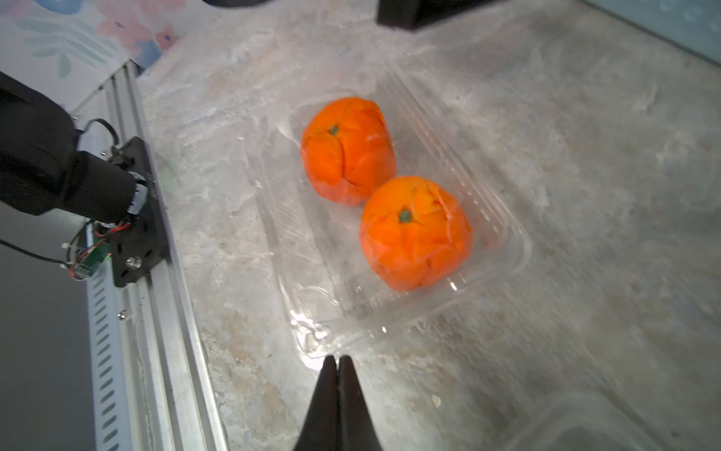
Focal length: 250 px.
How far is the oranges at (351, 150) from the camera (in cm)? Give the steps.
True size ≈ 7.2 cm
Endpoints: (304, 168), (390, 136)
Apparent size = √((390 − 304)² + (168 − 136)²) = 92 px
Depth = focal length × true size ÷ apparent size = 250 × 7.2 ÷ 92 = 19.6 cm
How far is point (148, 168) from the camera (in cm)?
35.5
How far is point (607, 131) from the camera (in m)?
0.19
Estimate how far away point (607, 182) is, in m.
0.18
